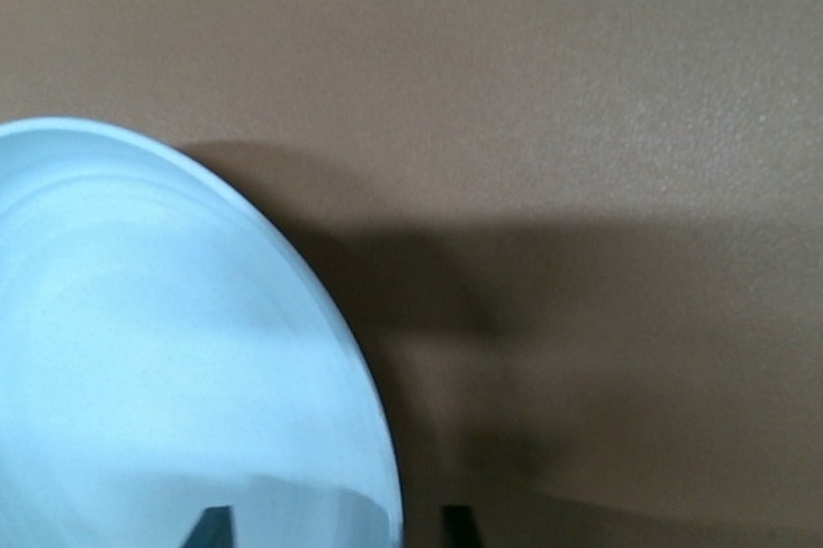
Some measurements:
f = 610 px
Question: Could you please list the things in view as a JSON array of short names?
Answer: ["light blue plate", "brown surface", "dark gripper tips", "shadows"]

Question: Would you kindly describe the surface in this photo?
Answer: A plain brown, slightly shiny surface.

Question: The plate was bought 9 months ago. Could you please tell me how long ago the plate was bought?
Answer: 9 months ago

Question: Compared with the jaws, is the blue plate at (108, 390) on the left or the right?
Answer: For the blue plate at (108, 390), it's left.

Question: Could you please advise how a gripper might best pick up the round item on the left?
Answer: Grasp it gently by the rim.

Question: Suppose you drive the end effector forward by 2 cm. Would you still come up short of the blue plate at (108, 390)? True or false?
Answer: True.

Question: Using the camera on my hand, how far up or down is the blue plate at (108, 390) from where I point? No need to be exact.
Answer: Moving 3 cm up aligns it.

